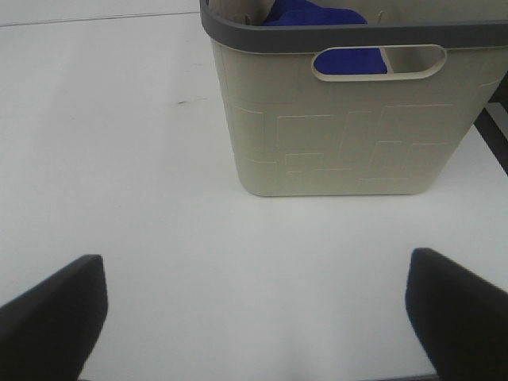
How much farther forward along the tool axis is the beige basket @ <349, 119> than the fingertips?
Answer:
~0.219 m
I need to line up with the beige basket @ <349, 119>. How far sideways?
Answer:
right by 0.083 m
